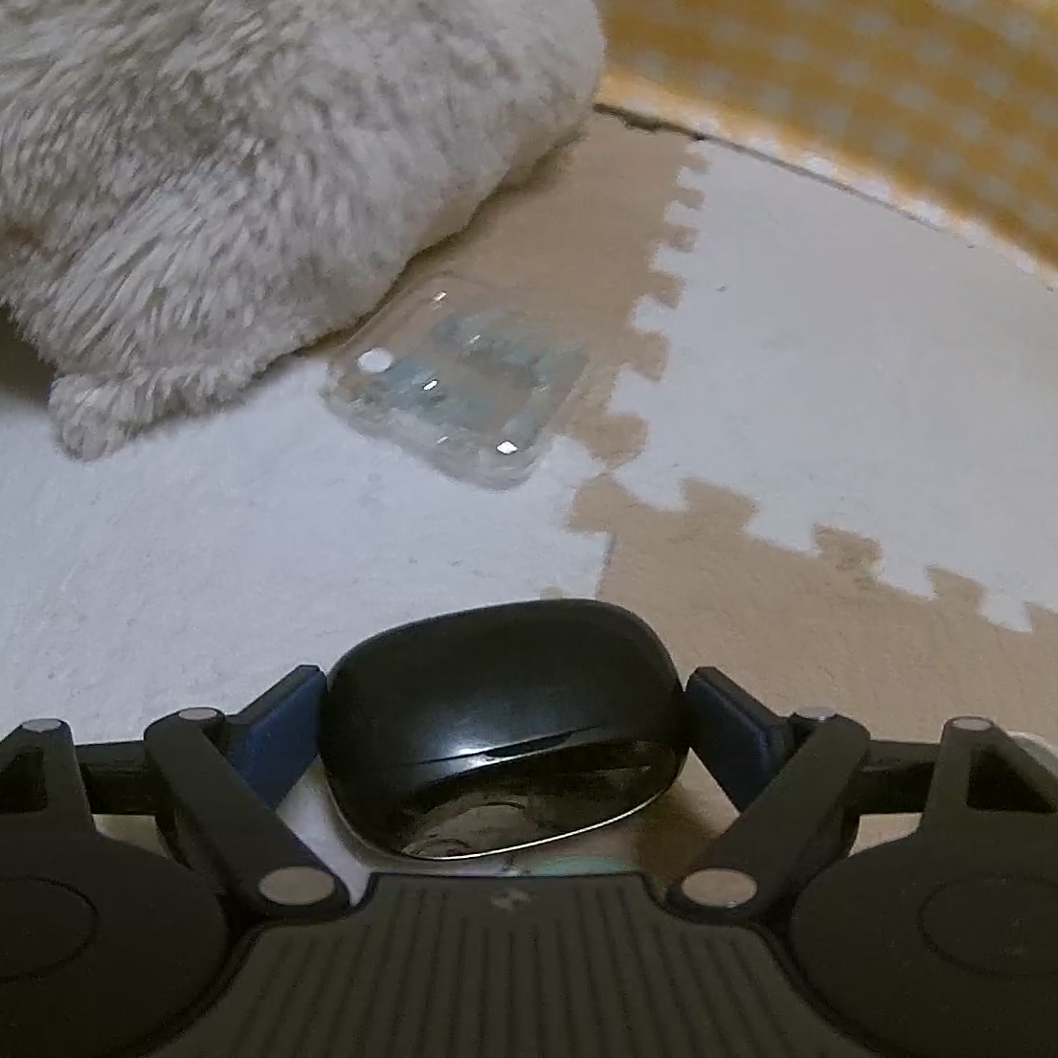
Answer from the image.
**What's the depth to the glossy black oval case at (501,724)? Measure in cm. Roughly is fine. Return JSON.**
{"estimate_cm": 13}

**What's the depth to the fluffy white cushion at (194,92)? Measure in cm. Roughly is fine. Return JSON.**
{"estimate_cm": 15}

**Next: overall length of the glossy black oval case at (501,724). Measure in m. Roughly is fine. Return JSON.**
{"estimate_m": 0.07}

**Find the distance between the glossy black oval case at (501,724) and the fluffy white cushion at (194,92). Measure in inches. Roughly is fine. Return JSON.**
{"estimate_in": 7}

